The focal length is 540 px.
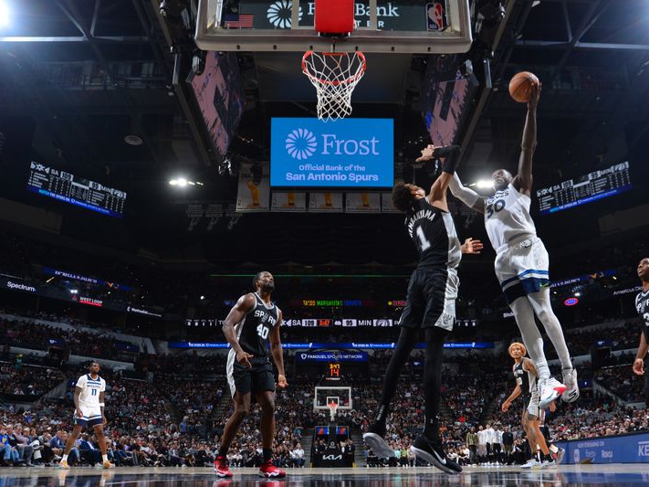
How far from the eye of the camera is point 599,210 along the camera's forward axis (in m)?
26.7

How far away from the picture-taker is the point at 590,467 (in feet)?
29.7

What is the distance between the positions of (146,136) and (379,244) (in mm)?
16367

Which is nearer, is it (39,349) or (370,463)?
(370,463)

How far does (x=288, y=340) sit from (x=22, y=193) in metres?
18.2

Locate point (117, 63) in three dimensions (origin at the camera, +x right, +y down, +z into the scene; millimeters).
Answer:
(-6079, -5281, 15933)

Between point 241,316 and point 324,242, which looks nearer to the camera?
point 241,316

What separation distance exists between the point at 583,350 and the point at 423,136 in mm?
18149

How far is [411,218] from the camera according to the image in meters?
5.03

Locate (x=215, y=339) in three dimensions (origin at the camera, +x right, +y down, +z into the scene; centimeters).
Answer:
(-744, 657, 3702)

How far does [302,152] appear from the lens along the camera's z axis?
1540cm

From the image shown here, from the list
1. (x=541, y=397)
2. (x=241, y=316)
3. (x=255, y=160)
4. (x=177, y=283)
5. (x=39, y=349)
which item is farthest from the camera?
(x=177, y=283)

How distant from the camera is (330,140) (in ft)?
50.3

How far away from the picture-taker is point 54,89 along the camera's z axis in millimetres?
17202

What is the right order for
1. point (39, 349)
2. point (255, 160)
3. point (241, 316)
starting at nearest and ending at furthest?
point (241, 316), point (255, 160), point (39, 349)

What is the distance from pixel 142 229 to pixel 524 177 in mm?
30427

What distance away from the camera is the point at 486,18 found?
415 inches

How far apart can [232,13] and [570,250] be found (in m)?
31.9

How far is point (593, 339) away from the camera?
3018 cm

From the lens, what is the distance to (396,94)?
16.1m

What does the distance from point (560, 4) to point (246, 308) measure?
13239 millimetres

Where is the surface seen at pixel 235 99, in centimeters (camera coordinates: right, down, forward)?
(-234, -377, 1411)

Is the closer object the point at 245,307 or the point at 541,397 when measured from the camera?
the point at 541,397
